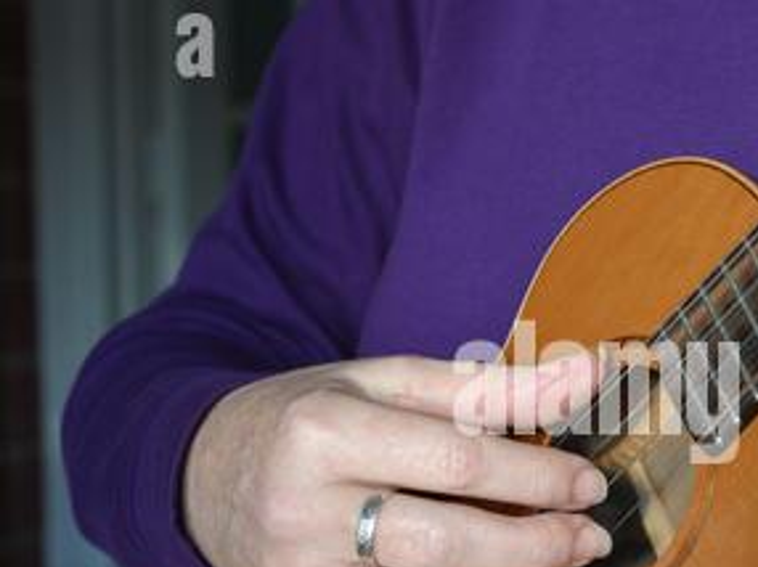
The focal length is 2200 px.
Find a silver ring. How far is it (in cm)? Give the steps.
Location: (369, 531)
Opposite edges: (364, 563), (372, 496)
Apparent span = √((372 − 364)² + (563 − 496)²) = 67 px
Physical span ≈ 2.3 cm
Depth = focal length × physical span ÷ apparent span = 2200 × 2.3 ÷ 67 = 75.5 cm
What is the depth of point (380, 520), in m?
0.752
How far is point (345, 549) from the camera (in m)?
0.760
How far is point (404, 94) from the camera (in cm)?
91.9
